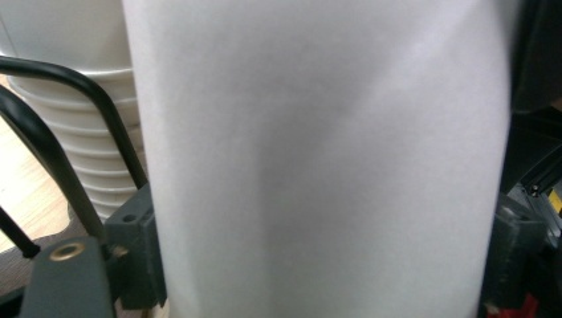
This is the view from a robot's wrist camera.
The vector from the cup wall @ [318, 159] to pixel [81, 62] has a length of 4.4 in.
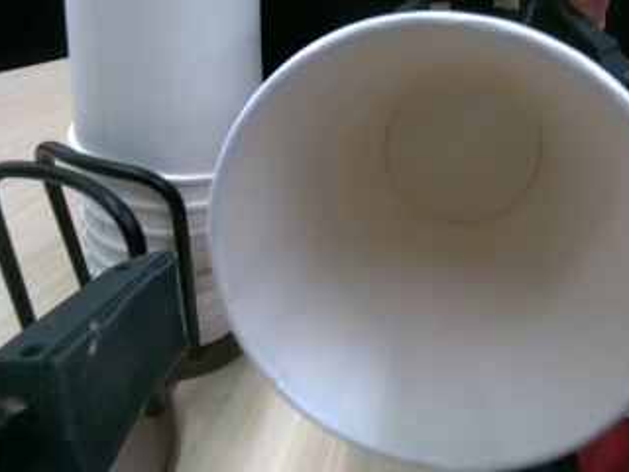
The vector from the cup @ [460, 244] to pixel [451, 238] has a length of 0.2 in.
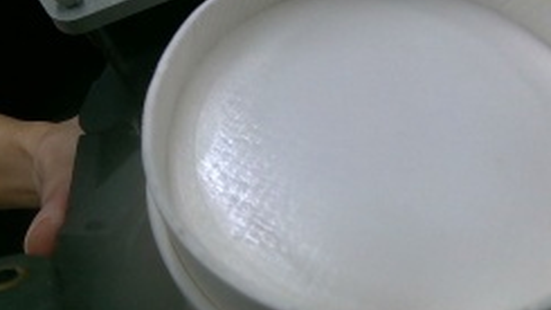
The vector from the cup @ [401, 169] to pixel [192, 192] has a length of 1.1 in.
